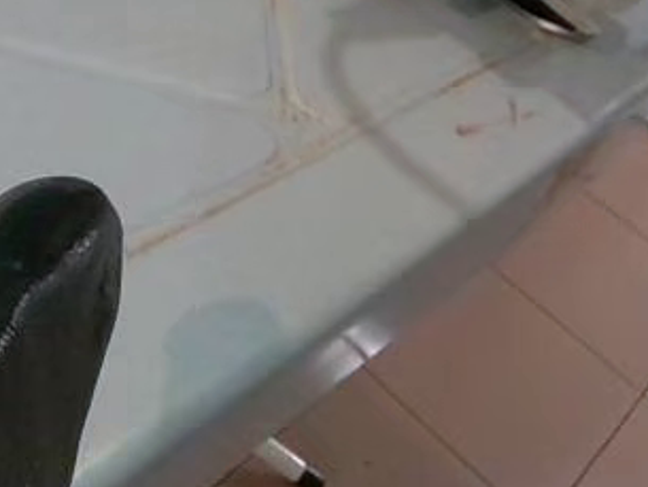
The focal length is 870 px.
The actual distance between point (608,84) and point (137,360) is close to 16 centimetres.
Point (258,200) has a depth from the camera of 17 centimetres.
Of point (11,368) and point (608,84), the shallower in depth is point (11,368).
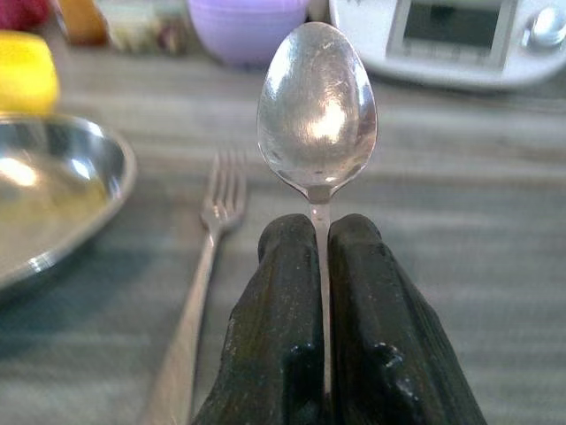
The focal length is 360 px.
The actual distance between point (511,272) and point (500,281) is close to 1 centimetre.
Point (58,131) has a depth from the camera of 22 centimetres.
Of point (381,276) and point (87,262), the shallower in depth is point (381,276).
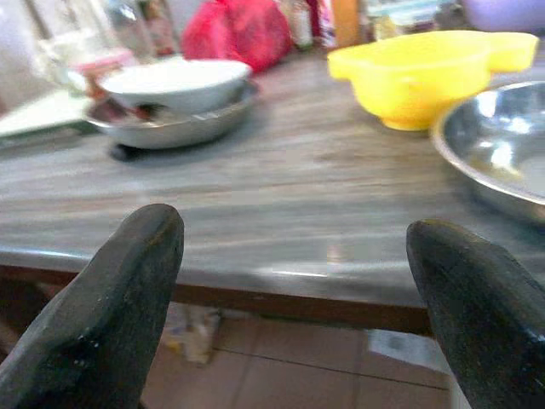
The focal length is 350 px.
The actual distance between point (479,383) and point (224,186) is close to 22 centimetres.
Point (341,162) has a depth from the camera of 26 centimetres.
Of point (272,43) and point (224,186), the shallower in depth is point (224,186).
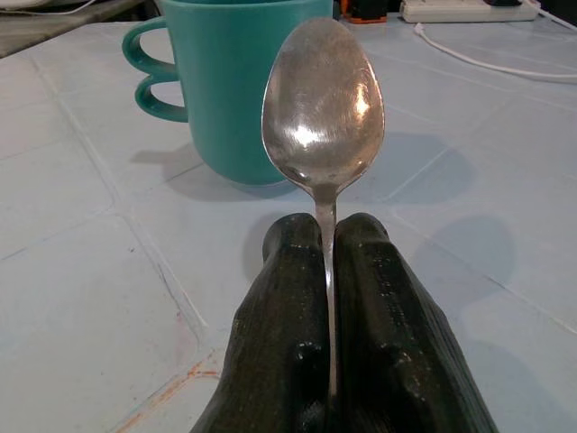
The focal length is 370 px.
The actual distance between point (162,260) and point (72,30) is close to 67 centimetres.
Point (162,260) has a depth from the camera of 17 centimetres.
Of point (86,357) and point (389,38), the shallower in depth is point (86,357).
